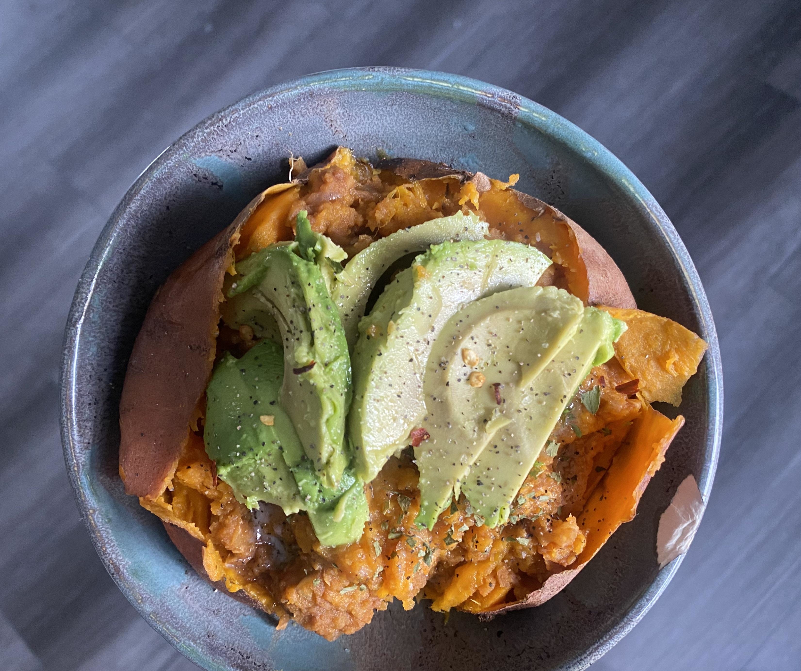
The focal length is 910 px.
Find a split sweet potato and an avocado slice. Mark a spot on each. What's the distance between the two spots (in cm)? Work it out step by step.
Split sweet potato: pixel (352, 227), depth ≈ 24.5 cm
Avocado slice: pixel (303, 347), depth ≈ 20.9 cm
Offset in the image plane ≈ 3.3 cm
Depth offset = 24.5 − 20.9 = 3.6 cm
Total distance = √(offset in the image plane² + depth offset²) = √(3.3² + 3.6²) = 4.9 cm
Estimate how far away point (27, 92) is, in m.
0.322
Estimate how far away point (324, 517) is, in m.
0.218
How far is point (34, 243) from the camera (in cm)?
32.4
